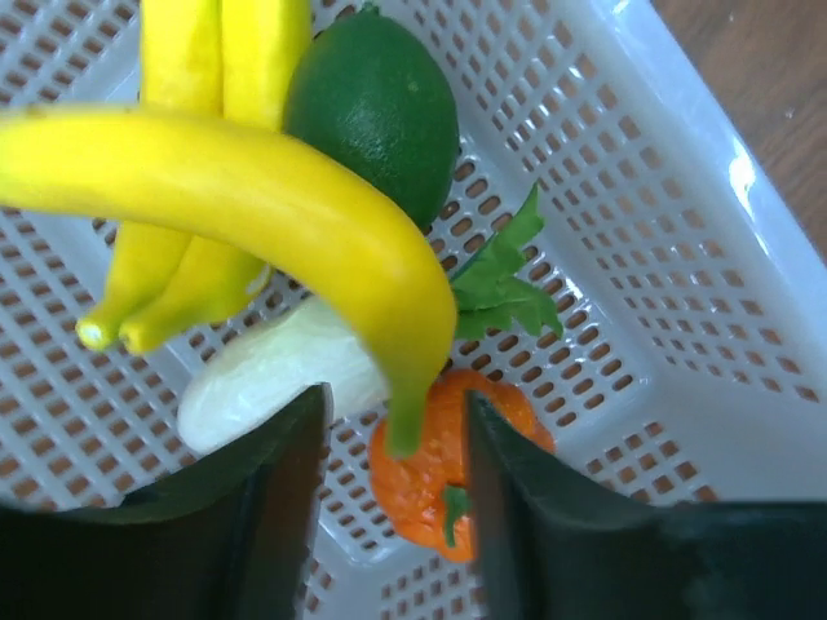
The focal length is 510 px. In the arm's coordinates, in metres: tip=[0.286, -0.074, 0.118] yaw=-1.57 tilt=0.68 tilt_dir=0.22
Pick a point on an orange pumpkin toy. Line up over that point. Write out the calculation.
Orange pumpkin toy: pixel (420, 494)
Spot straight below the gripper: (408, 374)
Error right in the picture ~ 0.001 m
Error up in the picture ~ -0.057 m
Picture right, in the arm's axes = (cos(yaw), sin(yaw)) = (cos(-1.57), sin(-1.57)) = (0.001, -1.000)
Picture up, in the arm's axes = (-sin(yaw), cos(yaw)) = (1.000, 0.001)
Move = error right * picture right + error up * picture up = 0.001 * (0.001, -1.000) + (-0.057) * (1.000, 0.001) = (-0.057, -0.001) m
Target = tip + move = (0.286, -0.074) + (-0.057, -0.001) = (0.229, -0.075) m
Length of the move = sqrt((-0.057)**2 + (-0.001)**2) = 0.057 m
Lined up before the move (within 0.02 m)? 0.057 >= 0.02, so no
